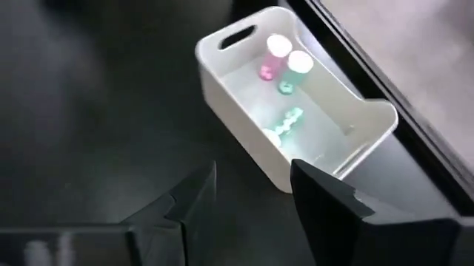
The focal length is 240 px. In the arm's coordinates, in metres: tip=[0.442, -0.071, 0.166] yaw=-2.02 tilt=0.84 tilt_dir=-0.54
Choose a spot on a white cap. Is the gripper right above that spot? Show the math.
White cap: pixel (278, 44)
Going straight down, the gripper lands at: (230, 219)
Gap right in the picture ~ 0.052 m
Gap up in the picture ~ 0.192 m
Picture right, in the arm's axes = (cos(yaw), sin(yaw)) = (cos(-2.02), sin(-2.02)) = (-0.434, -0.901)
Picture up, in the arm's axes = (-sin(yaw), cos(yaw)) = (0.901, -0.434)
Move = gap right * picture right + gap up * picture up = 0.052 * (-0.434, -0.901) + 0.192 * (0.901, -0.434) = (0.150, -0.130) m
New position = tip + move = (0.442, -0.071) + (0.150, -0.130) = (0.592, -0.201) m
Length of the move = sqrt(0.150**2 + (-0.130)**2) = 0.198 m
Lined up (within 0.02 m)? 0.198 >= 0.02, so no
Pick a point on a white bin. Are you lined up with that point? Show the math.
White bin: pixel (348, 123)
Going straight down, the gripper lands at: (230, 219)
Gap right in the picture ~ 0.152 m
Gap up in the picture ~ 0.119 m
Picture right, in the arm's axes = (cos(yaw), sin(yaw)) = (cos(-2.02), sin(-2.02)) = (-0.434, -0.901)
Picture up, in the arm's axes = (-sin(yaw), cos(yaw)) = (0.901, -0.434)
Move = gap right * picture right + gap up * picture up = 0.152 * (-0.434, -0.901) + 0.119 * (0.901, -0.434) = (0.041, -0.189) m
New position = tip + move = (0.442, -0.071) + (0.041, -0.189) = (0.483, -0.260) m
Length of the move = sqrt(0.041**2 + (-0.189)**2) = 0.193 m
Lined up (within 0.02 m)? 0.193 >= 0.02, so no
